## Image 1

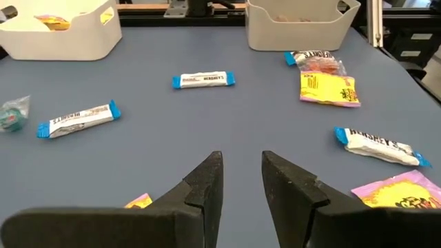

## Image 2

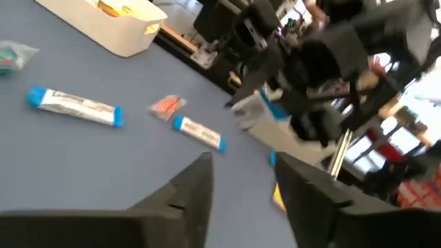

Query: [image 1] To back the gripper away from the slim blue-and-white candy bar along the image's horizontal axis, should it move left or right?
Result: right
